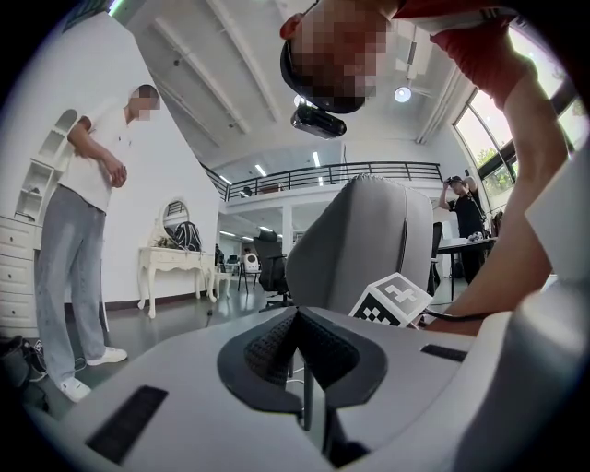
- The spot at (197, 246) and the spot at (206, 119): which is further from the camera? Answer in a sentence.
- It would be the spot at (206, 119).
- If I'm looking through this camera, how far away is the spot at (254, 197)? A rough figure will do. Tell me briefly.
- Around 15ft.
- Judging from the image, how far is the spot at (256, 141) from the spot at (206, 119)? A rough figure will do. Tell me briefly.
- About 8ft apart.
- distance from camera to the spot at (256, 141)? A rough figure will do. Answer in a sentence.
- I'd estimate 17ft.
- What's the distance between the spot at (254, 197) and the spot at (197, 246)? A rough figure will do. Answer in a sentence.
- I get 11ft.
- depth of the spot at (244, 208)
A rough figure will do. Answer in a sentence.
- The camera is 16ft from the spot at (244, 208).
